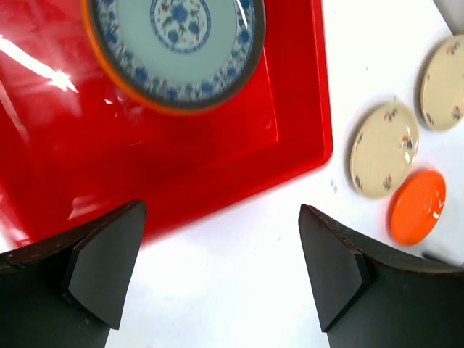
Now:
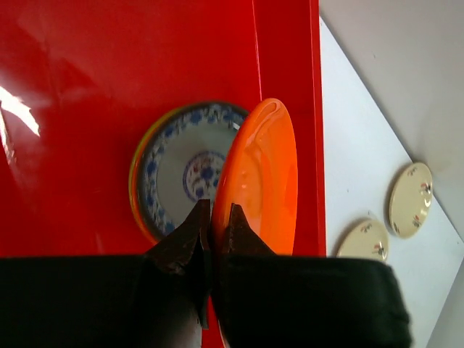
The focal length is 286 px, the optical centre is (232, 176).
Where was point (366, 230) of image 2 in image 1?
[391, 118]
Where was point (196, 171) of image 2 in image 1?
[165, 9]
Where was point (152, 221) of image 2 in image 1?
[117, 61]
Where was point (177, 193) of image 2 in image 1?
[145, 34]
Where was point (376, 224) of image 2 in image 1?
[404, 110]
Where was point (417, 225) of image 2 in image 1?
[457, 118]
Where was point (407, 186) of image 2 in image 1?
[446, 69]
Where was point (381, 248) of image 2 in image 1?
[410, 141]
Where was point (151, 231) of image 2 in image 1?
[119, 75]
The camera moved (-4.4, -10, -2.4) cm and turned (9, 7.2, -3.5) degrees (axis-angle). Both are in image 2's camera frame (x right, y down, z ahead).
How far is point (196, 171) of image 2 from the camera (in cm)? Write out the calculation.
Match in image 1: (165, 9)
Lens distortion: small
With the camera's turn undone = (165, 9) rotated by (-9, -7.2, 3.5) degrees = (141, 56)
Shift in y = 56 - 171 = -115 px
Pixels from centre = 56 - 176 = -120 px
Depth = (focal length * move down - pixels from centre * move ahead) / shift = (286 * (-10) - (-120) * (-2.4)) / (-115) = (-2860 - 288) / (-115) = -3148 / (-115) = 27.4 cm
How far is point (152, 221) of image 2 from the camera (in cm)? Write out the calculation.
Match in image 1: (117, 61)
Lens distortion: small
With the camera's turn undone = (117, 61) rotated by (-9, -7.2, 3.5) degrees = (86, 98)
Shift in y = 98 - 221 = -123 px
Pixels from centre = 98 - 176 = -78 px
Depth = (focal length * move down - pixels from centre * move ahead) / shift = (286 * (-10) - (-78) * (-2.4)) / (-123) = (-2860 - 187.2) / (-123) = -3047.2 / (-123) = 24.8 cm
